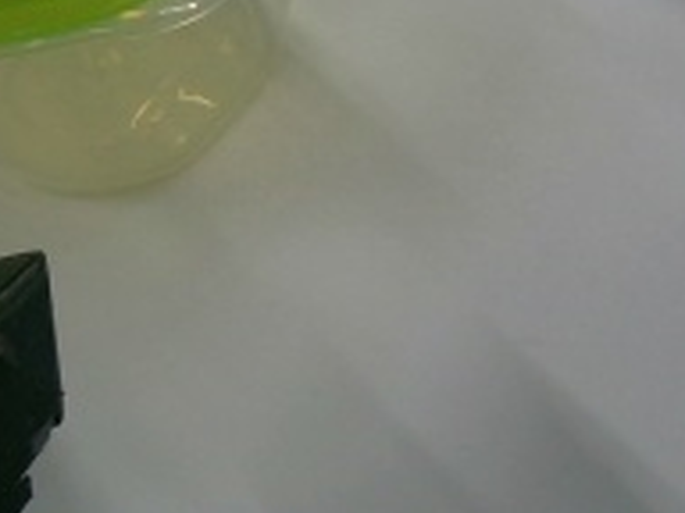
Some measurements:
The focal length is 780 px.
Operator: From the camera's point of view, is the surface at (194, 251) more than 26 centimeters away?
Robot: no
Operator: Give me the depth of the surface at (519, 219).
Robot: 15.4 centimeters
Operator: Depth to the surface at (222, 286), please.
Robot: 15.0 centimeters
